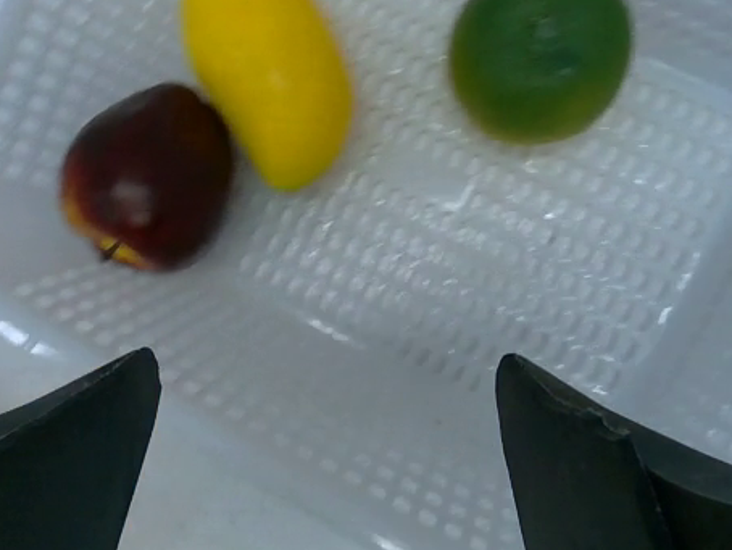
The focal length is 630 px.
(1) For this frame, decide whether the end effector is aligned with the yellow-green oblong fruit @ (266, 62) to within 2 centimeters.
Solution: no
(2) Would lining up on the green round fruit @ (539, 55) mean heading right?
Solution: yes
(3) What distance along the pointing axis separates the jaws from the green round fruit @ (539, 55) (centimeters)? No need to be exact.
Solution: 15 centimeters ahead.
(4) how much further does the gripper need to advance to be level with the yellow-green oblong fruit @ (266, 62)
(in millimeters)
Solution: It's 163 millimeters.
